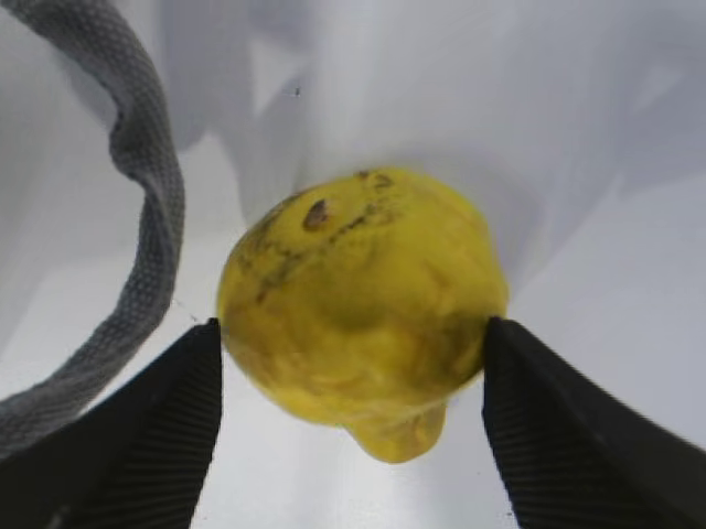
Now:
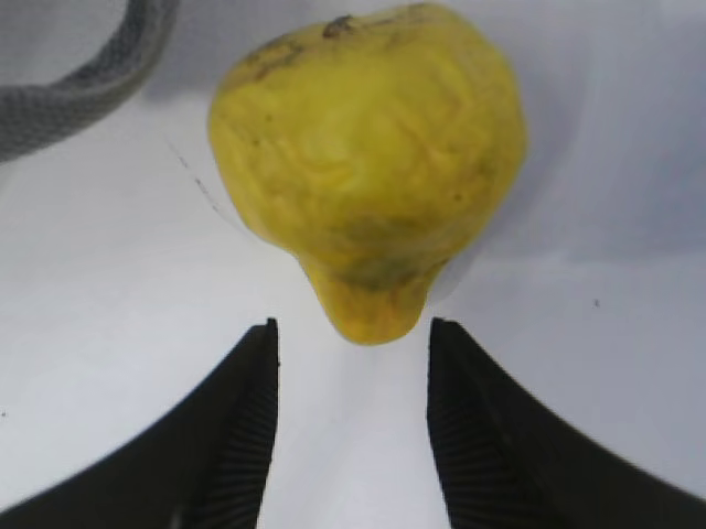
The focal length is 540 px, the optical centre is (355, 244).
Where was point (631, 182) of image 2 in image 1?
[595, 288]
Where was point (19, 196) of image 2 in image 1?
[25, 331]
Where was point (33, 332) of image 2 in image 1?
hidden
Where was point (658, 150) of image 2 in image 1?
[618, 258]
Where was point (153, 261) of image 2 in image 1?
hidden
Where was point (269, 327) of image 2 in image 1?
on the gripper
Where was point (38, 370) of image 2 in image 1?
hidden
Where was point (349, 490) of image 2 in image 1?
out of view
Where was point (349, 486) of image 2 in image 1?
out of view
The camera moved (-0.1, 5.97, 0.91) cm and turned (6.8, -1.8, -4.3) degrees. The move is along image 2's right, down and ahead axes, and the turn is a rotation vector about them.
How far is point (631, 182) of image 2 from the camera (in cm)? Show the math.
Same point in image 1: (595, 288)
Lens distortion: small
With the camera's turn undone = (595, 288) rotated by (-6.8, 1.8, 4.3) degrees = (614, 374)
Disparity in y = 374 - 182 = 192 px
Pixels from centre = 374 - 244 = 130 px
Depth = (focal length * move down - pixels from centre * move ahead) / disparity = (540 * 5.97 - 130 * 0.91) / 192 = (3223.8 - 118.3) / 192 = 3105.5 / 192 = 16.2 cm
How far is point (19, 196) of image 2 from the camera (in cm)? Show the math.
Same point in image 1: (25, 331)
Lens distortion: small
With the camera's turn undone = (25, 331) rotated by (-6.8, 1.8, 4.3) degrees = (32, 371)
Disparity in y = 371 - 196 = 175 px
Pixels from centre = 371 - 244 = 127 px
Depth = (focal length * move down - pixels from centre * move ahead) / disparity = (540 * 5.97 - 127 * 0.91) / 175 = (3223.8 - 115.57) / 175 = 3108.23 / 175 = 17.8 cm
